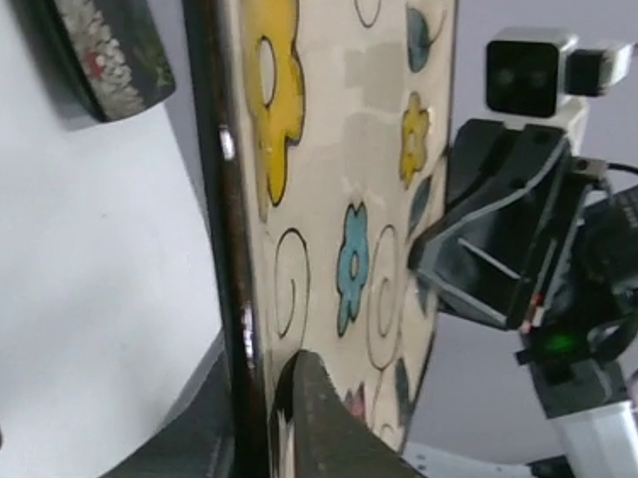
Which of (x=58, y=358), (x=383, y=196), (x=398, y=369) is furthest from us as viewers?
(x=58, y=358)

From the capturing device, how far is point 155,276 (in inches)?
25.03

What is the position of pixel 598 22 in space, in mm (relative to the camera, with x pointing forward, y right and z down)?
(717, 285, -220)

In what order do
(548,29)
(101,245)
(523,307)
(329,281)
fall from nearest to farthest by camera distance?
1. (329,281)
2. (523,307)
3. (548,29)
4. (101,245)

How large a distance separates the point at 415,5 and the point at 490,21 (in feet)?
1.805

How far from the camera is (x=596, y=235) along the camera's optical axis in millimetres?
393

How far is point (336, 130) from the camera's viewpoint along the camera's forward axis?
0.522 ft

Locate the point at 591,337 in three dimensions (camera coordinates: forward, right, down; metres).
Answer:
(0.424, 0.170, 0.062)

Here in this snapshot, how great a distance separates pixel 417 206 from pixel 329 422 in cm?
17.2

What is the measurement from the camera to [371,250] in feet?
0.654

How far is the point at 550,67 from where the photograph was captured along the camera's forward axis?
0.359m

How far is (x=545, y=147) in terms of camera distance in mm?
332

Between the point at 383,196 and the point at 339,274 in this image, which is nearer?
the point at 339,274

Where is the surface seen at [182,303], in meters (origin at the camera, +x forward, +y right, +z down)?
(0.679, -0.140, 0.067)

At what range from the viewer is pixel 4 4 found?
0.495m

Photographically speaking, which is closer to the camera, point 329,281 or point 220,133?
point 220,133

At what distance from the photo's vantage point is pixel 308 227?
144 mm

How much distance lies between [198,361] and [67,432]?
24.7cm

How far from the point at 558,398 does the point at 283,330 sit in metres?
0.359

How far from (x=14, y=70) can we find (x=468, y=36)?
1.536 feet

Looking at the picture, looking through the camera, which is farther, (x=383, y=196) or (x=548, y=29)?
(x=548, y=29)

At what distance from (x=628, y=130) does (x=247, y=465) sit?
75.2cm

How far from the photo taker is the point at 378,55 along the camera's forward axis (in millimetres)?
190
